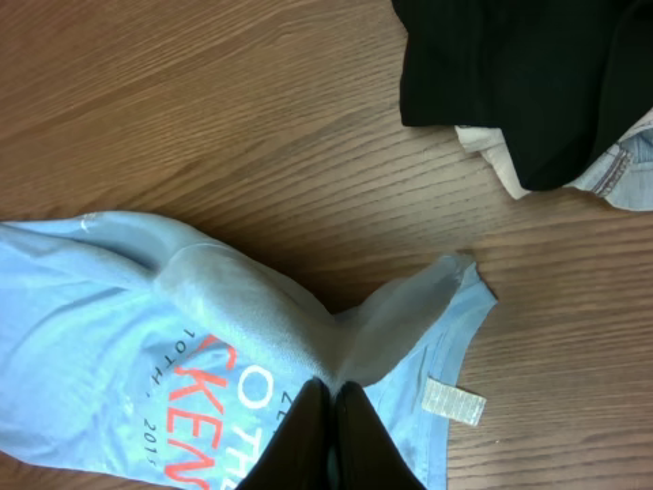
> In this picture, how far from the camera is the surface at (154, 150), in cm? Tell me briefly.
About 43 cm.
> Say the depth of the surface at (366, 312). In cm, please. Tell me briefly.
36 cm from the camera.
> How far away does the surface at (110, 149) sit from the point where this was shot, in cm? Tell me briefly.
I'd say 45 cm.
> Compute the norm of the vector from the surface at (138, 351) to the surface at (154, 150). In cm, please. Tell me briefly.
Around 20 cm, point to point.
